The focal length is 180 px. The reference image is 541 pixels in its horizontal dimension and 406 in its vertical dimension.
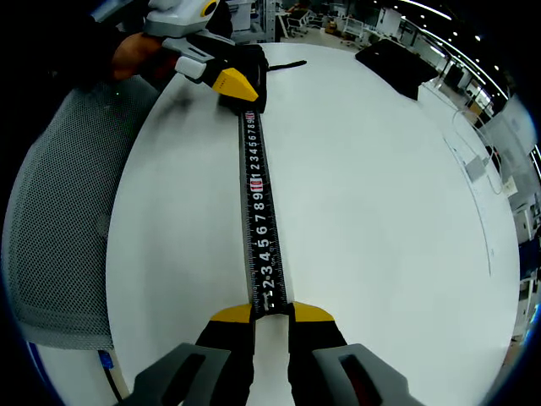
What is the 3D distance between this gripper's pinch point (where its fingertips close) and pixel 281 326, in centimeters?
2.5

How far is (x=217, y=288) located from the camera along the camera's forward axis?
126mm

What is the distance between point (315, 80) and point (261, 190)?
22.9cm

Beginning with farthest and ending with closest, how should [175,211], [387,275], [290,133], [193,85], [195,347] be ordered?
[193,85] → [290,133] → [175,211] → [387,275] → [195,347]

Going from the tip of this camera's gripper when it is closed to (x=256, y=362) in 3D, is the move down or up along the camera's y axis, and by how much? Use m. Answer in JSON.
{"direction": "down", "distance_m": 0.053}

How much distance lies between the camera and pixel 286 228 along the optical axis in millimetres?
143

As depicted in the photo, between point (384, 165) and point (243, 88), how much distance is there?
174mm

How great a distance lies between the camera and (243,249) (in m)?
0.137

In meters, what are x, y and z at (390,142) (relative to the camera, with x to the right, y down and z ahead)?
(0.153, -0.093, 0.180)

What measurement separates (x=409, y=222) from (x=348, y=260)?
0.084 meters

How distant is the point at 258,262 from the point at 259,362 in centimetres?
8.4

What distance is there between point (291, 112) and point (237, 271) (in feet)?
0.615

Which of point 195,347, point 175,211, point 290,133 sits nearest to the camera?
point 195,347

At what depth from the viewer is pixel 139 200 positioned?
0.153 m

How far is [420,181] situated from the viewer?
161 millimetres

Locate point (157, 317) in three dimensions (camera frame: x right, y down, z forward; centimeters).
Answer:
(-10.1, 9.0, 11.4)

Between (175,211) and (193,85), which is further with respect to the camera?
(193,85)

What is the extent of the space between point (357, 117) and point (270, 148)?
0.433 feet

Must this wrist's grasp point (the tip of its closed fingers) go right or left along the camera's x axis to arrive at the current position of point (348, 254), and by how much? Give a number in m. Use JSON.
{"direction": "right", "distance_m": 0.059}

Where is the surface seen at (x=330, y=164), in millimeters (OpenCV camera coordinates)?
(57, -49, 165)

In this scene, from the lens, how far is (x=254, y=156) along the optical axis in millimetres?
153

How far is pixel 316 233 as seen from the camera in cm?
14.2

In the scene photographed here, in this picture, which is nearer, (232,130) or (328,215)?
(328,215)

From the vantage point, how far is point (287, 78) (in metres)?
0.226

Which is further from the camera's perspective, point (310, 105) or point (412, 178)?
point (310, 105)

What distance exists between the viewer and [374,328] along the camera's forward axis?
0.112m

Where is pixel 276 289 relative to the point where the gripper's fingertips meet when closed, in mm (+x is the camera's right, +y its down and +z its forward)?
(-1, -14, -17)
